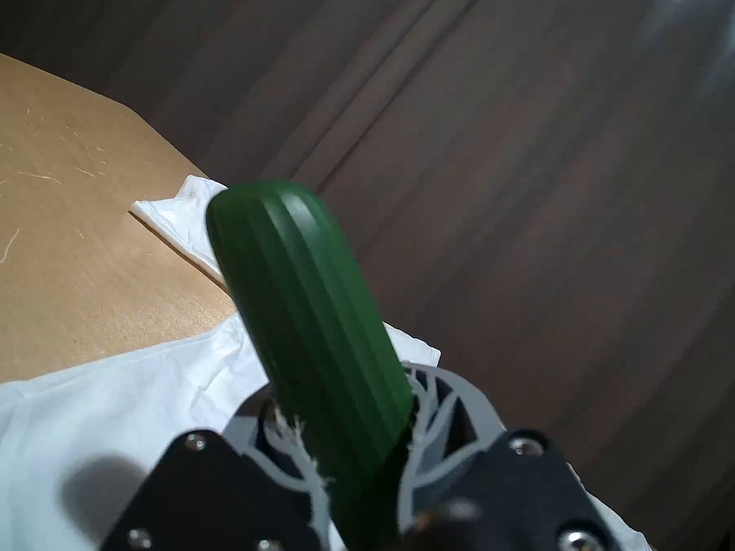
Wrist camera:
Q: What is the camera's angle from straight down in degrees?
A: 80
